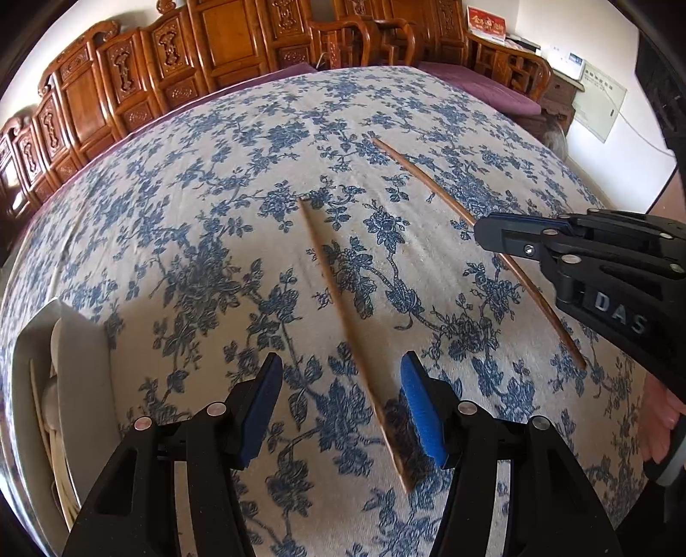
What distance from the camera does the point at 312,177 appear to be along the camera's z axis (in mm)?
209

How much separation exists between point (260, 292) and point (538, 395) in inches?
7.22

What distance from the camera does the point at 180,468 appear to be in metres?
0.105

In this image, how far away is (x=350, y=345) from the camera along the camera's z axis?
0.456ft

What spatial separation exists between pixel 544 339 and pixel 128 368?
28.3cm

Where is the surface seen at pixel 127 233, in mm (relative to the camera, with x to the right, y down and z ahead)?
(-217, -59, 197)

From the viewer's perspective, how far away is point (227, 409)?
0.075m

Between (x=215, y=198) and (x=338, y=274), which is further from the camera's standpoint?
(x=215, y=198)

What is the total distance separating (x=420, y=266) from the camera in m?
0.163

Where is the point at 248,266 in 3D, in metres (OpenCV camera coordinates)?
(-0.063, -0.017, 0.168)

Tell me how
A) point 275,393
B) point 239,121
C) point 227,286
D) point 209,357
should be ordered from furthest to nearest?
point 239,121 → point 227,286 → point 209,357 → point 275,393

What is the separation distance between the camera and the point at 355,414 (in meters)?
0.122

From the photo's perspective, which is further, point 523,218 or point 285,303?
point 285,303

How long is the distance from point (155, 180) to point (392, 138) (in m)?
0.279

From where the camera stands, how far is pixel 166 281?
0.543 ft

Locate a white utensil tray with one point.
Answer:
(81,386)

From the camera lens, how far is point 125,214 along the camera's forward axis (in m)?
0.214

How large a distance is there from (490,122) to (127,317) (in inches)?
18.95
